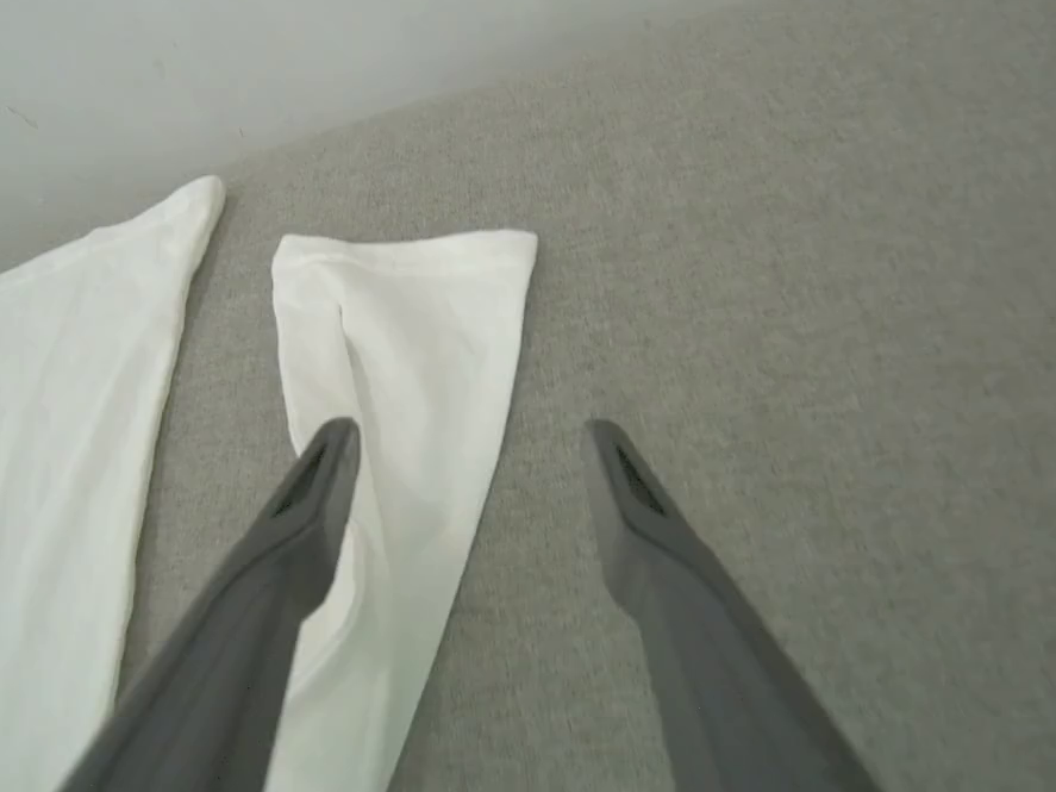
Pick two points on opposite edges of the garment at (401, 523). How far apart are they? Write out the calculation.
Physical size ≈ 16.4 cm
Opposite edges: (399, 752), (404, 243)
Size in the image = √((404 - 399)² + (752 - 243)²) = 509 px
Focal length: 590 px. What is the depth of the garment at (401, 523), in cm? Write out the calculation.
Distance from the camera = focal length × physical size / size in the image = 590 × 16.4 / 509 = 19.0 cm
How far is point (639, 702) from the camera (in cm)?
14.5
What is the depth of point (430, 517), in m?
0.175
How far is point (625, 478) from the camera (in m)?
0.094
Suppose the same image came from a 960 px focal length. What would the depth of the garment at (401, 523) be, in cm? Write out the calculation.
Distance from the camera = focal length × physical size / size in the image = 960 × 16.4 / 509 = 30.9 cm
